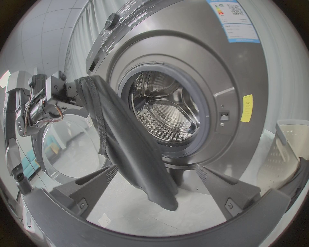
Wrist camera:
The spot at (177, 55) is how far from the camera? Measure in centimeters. Maybe 13.7 centimeters.
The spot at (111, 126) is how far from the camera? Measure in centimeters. Maybe 13.7 centimeters.
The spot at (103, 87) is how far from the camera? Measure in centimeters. Maybe 13.3 centimeters.
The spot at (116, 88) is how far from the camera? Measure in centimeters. Maybe 27.9 centimeters.
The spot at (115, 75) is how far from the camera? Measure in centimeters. Maybe 24.7 centimeters.
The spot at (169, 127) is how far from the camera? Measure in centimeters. Maybe 59.1 centimeters.
